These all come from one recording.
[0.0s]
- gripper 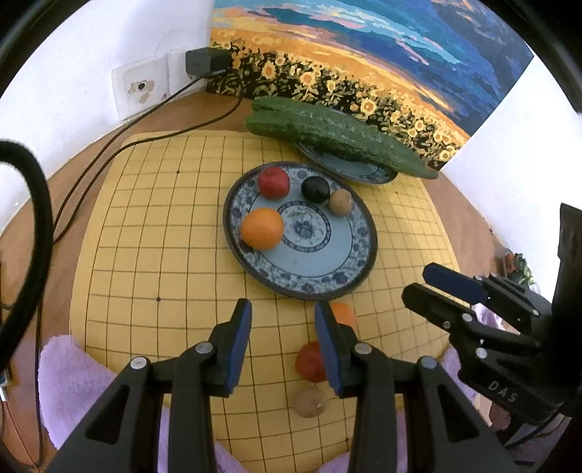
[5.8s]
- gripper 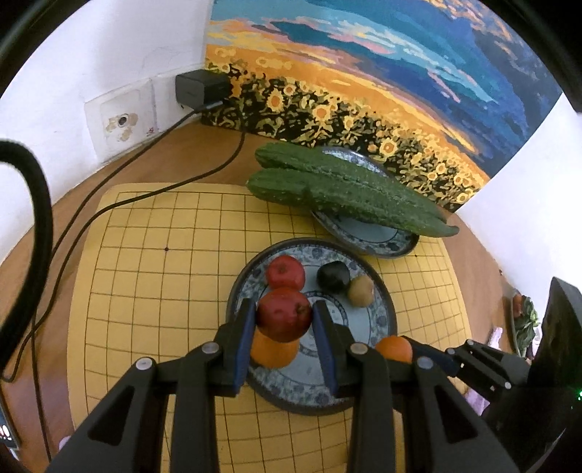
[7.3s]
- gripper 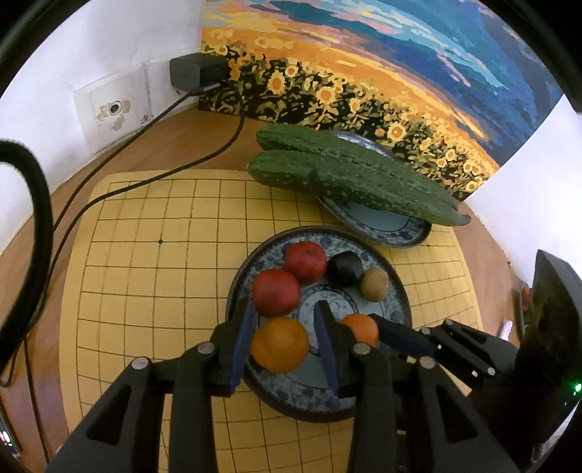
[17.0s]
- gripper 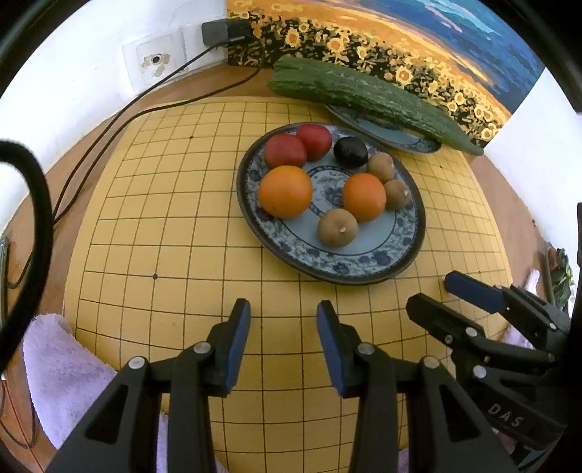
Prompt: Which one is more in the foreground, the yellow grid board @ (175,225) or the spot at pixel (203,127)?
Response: The yellow grid board @ (175,225).

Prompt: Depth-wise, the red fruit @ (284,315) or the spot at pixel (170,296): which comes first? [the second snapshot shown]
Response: The red fruit @ (284,315).

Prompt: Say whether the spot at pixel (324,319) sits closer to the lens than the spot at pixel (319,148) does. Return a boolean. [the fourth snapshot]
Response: True

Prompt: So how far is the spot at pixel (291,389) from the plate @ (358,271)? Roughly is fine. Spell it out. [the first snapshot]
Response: Twelve centimetres.

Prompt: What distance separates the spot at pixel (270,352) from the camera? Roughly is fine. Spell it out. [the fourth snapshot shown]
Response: Twelve centimetres.

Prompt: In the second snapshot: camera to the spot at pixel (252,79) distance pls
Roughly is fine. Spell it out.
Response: Twenty-two centimetres.

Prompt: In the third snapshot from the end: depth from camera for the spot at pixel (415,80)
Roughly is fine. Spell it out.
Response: Seventeen centimetres.

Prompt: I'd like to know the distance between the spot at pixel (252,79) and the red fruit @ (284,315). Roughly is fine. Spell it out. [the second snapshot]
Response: Twenty-seven centimetres.

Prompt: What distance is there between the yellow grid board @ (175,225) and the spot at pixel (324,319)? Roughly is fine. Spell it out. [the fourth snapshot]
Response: Twelve centimetres.

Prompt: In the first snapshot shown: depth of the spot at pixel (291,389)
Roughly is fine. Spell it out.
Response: Fifteen centimetres.

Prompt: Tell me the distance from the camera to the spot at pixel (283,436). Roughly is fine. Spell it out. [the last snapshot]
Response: Ten centimetres.

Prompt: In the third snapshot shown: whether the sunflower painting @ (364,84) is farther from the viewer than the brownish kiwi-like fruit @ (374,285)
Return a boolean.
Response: True

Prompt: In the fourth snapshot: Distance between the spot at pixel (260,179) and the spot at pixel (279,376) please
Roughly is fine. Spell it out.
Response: Thirteen centimetres.

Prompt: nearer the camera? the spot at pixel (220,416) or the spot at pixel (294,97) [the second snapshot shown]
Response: The spot at pixel (220,416).

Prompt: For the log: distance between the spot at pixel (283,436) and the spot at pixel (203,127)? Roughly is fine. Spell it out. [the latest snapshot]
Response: Twenty-six centimetres.

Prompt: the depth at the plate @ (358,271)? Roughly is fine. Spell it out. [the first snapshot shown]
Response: Nineteen centimetres.

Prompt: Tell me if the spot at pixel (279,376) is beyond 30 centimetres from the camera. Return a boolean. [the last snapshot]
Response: False

